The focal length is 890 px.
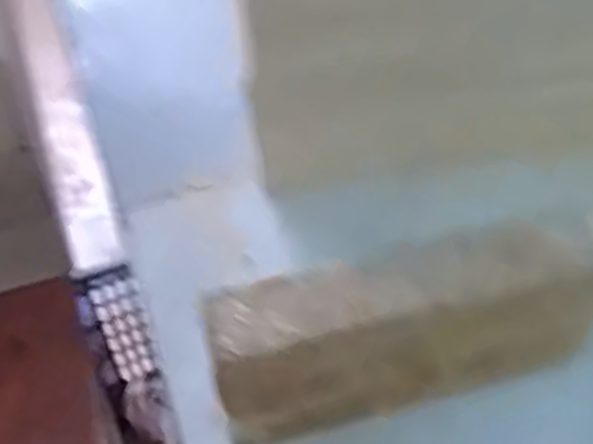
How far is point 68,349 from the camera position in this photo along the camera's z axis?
827 mm

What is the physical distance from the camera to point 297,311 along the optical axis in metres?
0.438

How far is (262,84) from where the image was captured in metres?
0.536

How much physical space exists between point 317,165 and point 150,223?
11.7 centimetres

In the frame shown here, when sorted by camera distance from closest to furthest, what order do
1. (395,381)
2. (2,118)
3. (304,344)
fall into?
(304,344) < (395,381) < (2,118)

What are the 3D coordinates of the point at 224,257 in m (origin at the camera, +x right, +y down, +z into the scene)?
(-0.047, 0.024, 0.592)

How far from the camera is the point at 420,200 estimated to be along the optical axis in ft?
2.049

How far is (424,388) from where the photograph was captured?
1.585ft

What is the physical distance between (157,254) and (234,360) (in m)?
0.185

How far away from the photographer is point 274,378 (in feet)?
1.429

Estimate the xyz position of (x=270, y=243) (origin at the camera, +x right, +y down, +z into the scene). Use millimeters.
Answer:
(-17, 15, 594)

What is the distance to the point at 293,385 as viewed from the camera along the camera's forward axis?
17.56 inches

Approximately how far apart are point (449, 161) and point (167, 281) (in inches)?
8.35

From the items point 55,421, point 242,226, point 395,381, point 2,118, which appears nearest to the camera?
point 395,381

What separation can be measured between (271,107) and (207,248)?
0.347 ft

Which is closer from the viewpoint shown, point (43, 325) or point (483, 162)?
point (483, 162)

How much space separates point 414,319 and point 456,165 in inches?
8.56

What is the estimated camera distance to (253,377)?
0.430 metres

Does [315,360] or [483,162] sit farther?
[483,162]

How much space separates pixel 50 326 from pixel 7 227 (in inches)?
3.96

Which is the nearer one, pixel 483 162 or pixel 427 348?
pixel 427 348

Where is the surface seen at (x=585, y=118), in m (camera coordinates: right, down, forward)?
(0.203, -0.073, 0.624)

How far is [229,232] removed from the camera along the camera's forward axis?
1.943 feet
